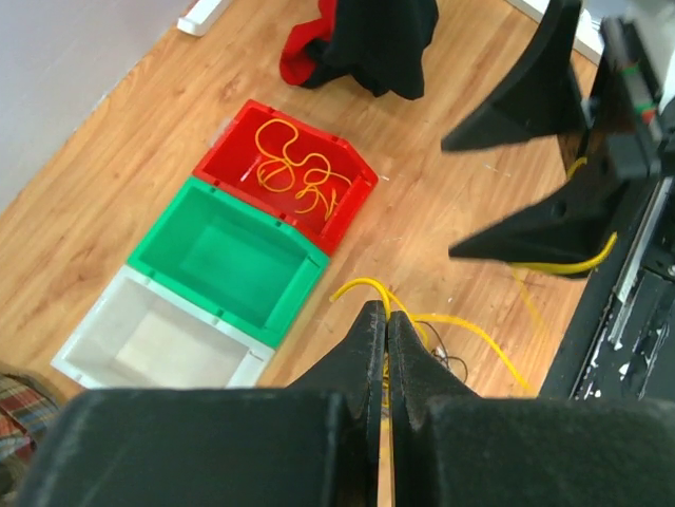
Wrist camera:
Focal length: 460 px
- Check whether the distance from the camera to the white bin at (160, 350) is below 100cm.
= yes
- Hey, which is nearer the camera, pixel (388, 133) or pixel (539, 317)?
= pixel (539, 317)
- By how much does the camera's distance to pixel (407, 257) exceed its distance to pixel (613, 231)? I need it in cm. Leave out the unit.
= 36.0
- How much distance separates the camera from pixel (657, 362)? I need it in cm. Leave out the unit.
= 48.2
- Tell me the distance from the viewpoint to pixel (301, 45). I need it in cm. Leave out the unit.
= 59.9
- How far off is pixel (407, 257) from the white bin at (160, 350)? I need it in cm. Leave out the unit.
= 31.3
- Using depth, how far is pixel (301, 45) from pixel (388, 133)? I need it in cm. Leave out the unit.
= 15.9
